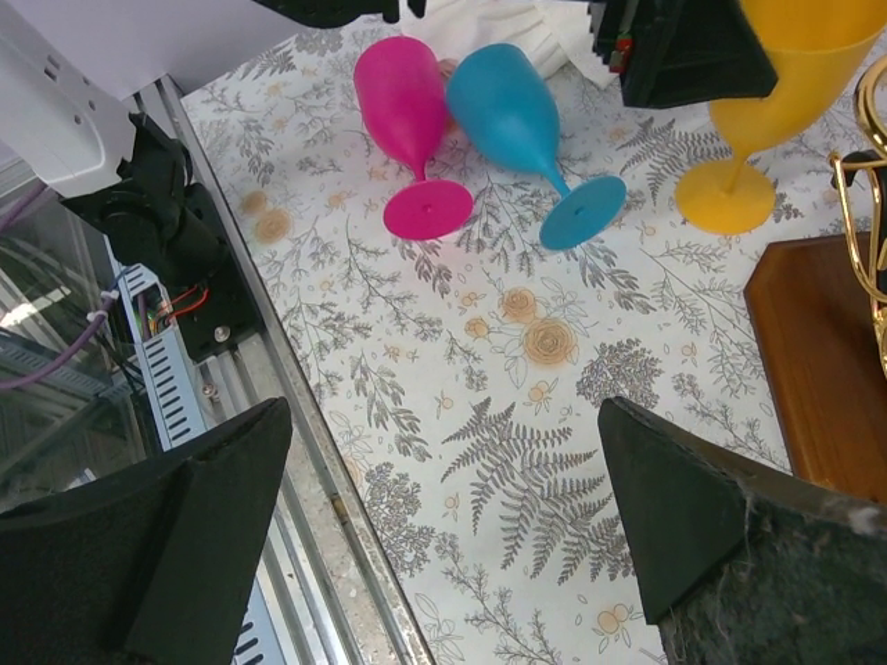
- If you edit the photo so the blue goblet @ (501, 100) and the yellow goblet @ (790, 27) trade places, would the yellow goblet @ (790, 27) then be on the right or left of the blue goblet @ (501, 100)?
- left
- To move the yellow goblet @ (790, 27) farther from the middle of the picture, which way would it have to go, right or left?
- right
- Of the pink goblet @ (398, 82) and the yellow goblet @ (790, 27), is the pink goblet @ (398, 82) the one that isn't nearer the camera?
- yes
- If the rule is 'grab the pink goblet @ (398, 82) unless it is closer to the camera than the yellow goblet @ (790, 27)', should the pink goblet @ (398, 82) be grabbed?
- yes
